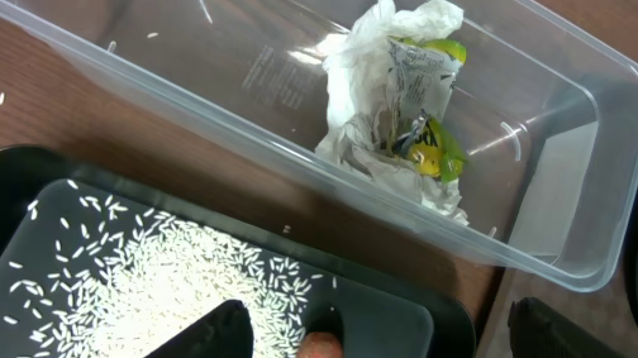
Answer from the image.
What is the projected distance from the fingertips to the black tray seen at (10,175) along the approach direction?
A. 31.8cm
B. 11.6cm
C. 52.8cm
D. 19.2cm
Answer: B
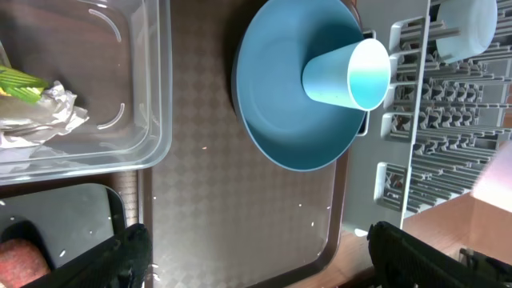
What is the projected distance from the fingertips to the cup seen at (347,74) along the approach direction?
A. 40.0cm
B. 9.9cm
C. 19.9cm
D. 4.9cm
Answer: C
